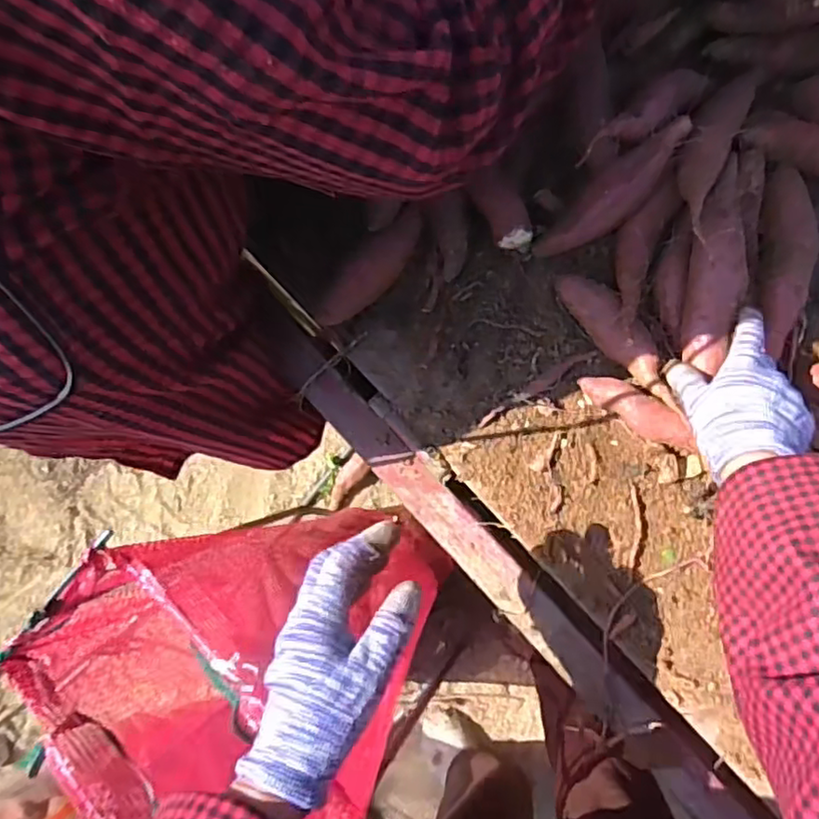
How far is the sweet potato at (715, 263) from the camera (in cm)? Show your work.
Endpoints: (735, 152), (708, 375)
True size ≈ 18.5 cm
Size in the image = √((735 - 708)² + (375 - 152)²) = 225 px
Focal length ≈ 640 px
Depth = focal length · true size / size in the image = 640 · 18.5 / 225 = 52.6 cm
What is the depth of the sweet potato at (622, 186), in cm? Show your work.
Endpoints: (539, 257), (690, 118)
True size ≈ 17.0 cm
Size in the image = √((690 - 539)² + (257 - 118)²) = 205 px
Depth = focal length · true size / size in the image = 640 · 17.0 / 205 = 53.1 cm
